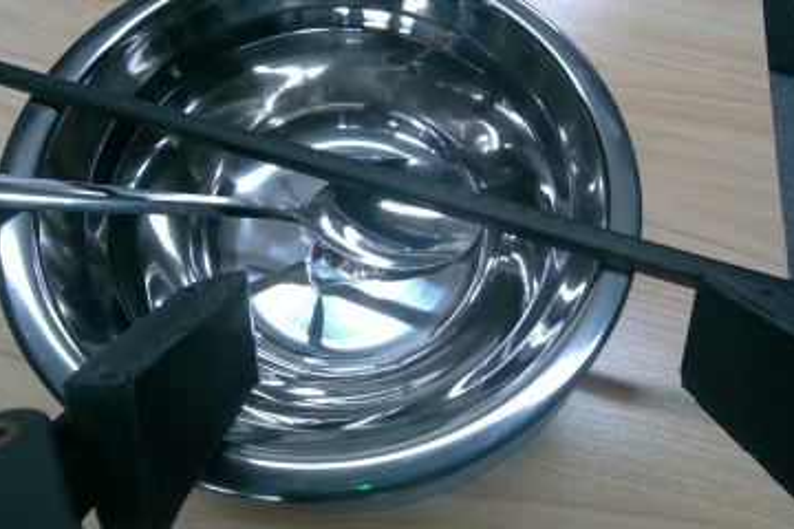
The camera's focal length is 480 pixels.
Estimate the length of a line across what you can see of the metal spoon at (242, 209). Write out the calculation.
True span ≈ 10.3 cm
Opposite edges: (43, 178), (470, 245)
Span in the image = √((470 - 43)² + (245 - 178)²) = 432 px
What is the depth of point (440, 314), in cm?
13.7
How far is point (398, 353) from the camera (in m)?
0.13
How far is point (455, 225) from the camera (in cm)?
13.8
